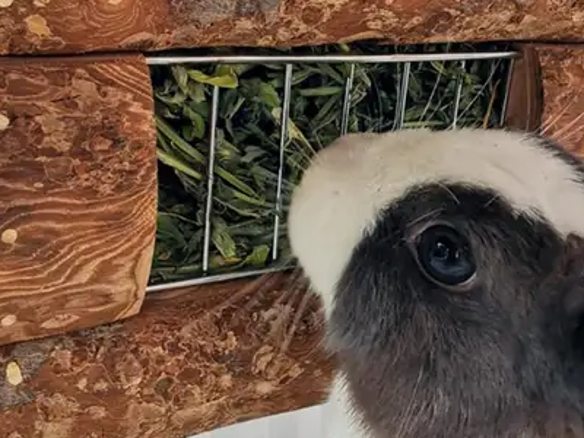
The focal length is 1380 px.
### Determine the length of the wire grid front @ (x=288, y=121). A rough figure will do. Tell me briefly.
I'd say 5 inches.

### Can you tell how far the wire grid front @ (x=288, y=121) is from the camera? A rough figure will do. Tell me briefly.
That's 18 inches.

